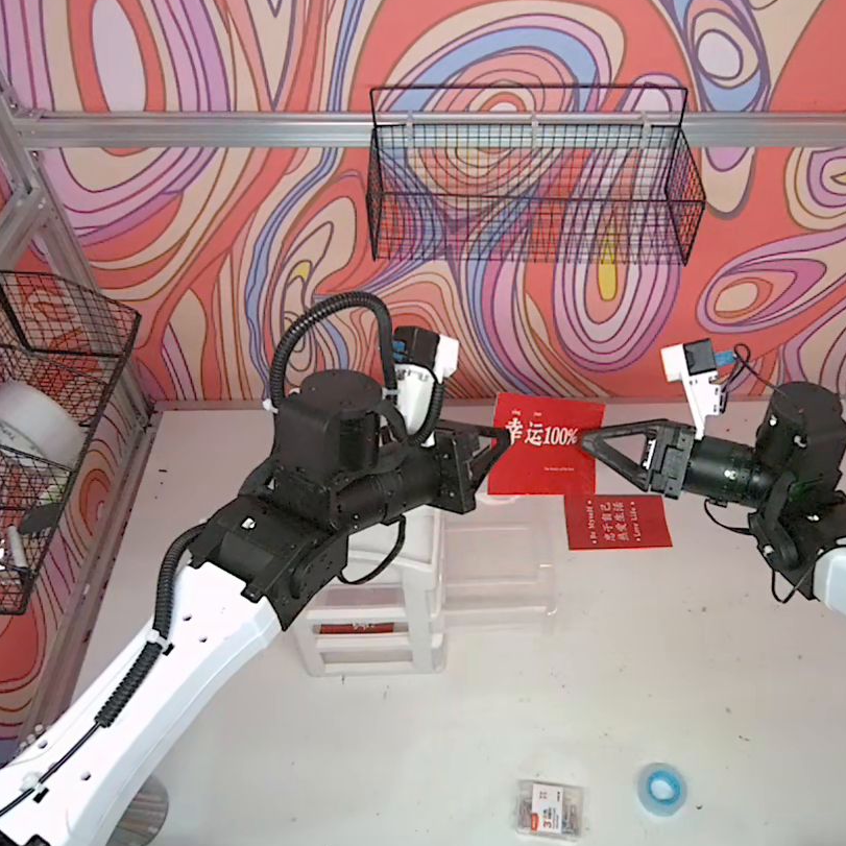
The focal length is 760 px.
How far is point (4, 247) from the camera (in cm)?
86.2
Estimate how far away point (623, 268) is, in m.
1.093
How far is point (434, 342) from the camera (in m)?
0.608
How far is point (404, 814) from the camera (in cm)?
83.8
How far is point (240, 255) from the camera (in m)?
1.066
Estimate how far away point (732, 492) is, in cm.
70.0
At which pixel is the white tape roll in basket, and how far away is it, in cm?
(9, 413), 76.7 cm
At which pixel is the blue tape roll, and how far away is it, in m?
(663, 788), 0.848 m
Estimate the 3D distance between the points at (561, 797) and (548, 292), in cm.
68.9
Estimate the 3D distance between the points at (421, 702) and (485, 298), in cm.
58.0
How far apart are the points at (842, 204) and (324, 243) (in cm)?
69.9
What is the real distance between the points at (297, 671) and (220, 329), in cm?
54.1
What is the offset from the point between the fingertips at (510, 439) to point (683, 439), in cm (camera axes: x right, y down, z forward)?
15.3, 0.0, -0.7
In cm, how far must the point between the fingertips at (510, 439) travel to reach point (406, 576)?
18.6
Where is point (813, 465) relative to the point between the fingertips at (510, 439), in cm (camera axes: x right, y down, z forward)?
24.7, 2.4, -5.5
